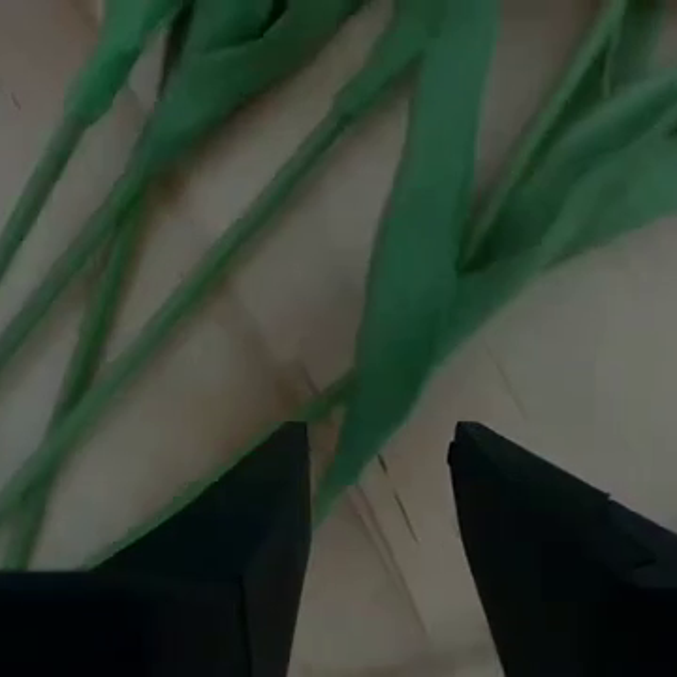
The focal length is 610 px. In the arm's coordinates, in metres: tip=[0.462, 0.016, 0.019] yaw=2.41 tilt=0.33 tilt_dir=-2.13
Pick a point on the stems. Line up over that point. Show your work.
Stems: pixel (418, 322)
Where the gripper would land: (383, 422)
Offset right in the picture: about 0.007 m
Offset up in the picture: about 0.021 m
Picture right, in the arm's axes = (cos(yaw), sin(yaw)) = (cos(2.41), sin(2.41)) = (-0.744, 0.668)
Picture up, in the arm's axes = (-sin(yaw), cos(yaw)) = (-0.668, -0.744)
Move = offset right * picture right + offset up * picture up = 0.007 * (-0.744, 0.668) + 0.021 * (-0.668, -0.744) = (-0.019, -0.011) m
New position = tip + move = (0.462, 0.016) + (-0.019, -0.011) = (0.443, 0.005) m
Distance to move = sqrt((-0.019)^2 + (-0.011)^2) = 0.022 m
Lined up to begin with (within 0.02 m)? 0.022 >= 0.02, so no
